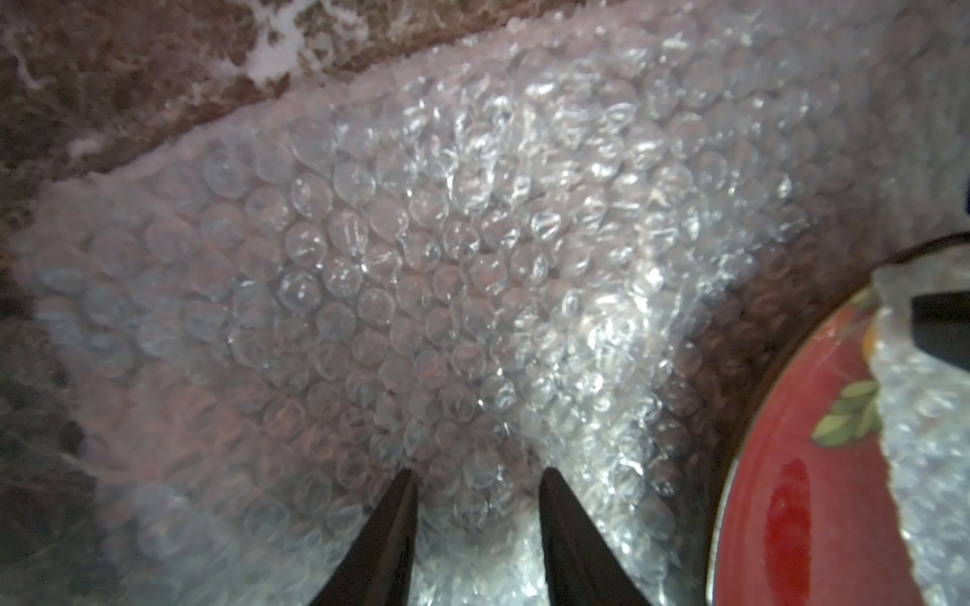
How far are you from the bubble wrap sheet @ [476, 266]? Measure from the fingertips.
58 millimetres
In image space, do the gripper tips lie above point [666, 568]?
yes
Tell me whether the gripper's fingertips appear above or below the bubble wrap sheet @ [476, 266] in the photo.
below
